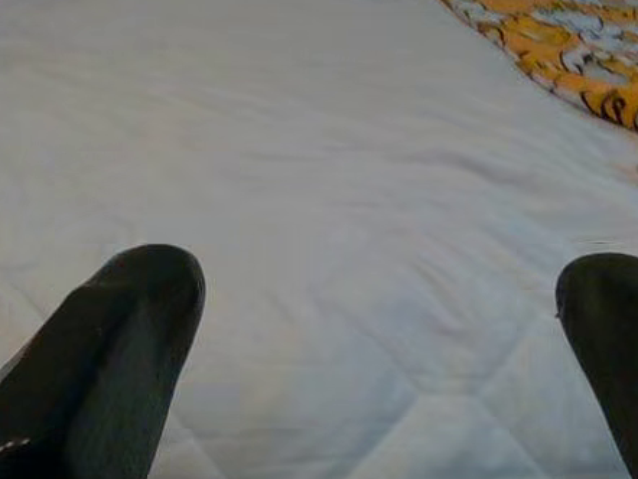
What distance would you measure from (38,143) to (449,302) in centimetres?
35.0

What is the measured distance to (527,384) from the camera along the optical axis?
0.35 metres

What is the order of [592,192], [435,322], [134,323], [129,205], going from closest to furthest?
[134,323] → [435,322] → [129,205] → [592,192]

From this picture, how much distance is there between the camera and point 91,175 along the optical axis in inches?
17.76

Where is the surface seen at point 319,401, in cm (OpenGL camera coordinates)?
(0.1, -8.8, -32.1)

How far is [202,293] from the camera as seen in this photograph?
0.11m

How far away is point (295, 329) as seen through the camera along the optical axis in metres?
0.35

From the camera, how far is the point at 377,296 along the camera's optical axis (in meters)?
0.37

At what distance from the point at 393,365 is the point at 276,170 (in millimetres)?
214

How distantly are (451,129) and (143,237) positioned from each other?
1.162ft

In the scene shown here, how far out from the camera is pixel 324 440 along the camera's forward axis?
31.2 cm

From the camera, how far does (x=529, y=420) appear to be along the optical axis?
335 millimetres

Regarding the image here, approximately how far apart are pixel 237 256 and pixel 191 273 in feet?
0.97

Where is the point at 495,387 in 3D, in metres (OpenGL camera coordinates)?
(0.105, -0.087, -0.344)

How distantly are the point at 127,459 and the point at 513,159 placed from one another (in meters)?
0.55

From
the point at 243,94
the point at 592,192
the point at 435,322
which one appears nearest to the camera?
the point at 435,322

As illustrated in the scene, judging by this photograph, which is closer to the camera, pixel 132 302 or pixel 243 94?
pixel 132 302

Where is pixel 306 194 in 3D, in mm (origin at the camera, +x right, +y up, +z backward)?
(-9, 36, -465)

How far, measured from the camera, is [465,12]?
102.9 cm

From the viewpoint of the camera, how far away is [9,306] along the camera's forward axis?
33.3cm

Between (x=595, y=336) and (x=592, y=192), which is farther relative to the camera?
(x=592, y=192)

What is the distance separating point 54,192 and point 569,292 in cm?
40.4

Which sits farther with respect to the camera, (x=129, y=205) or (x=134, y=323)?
(x=129, y=205)
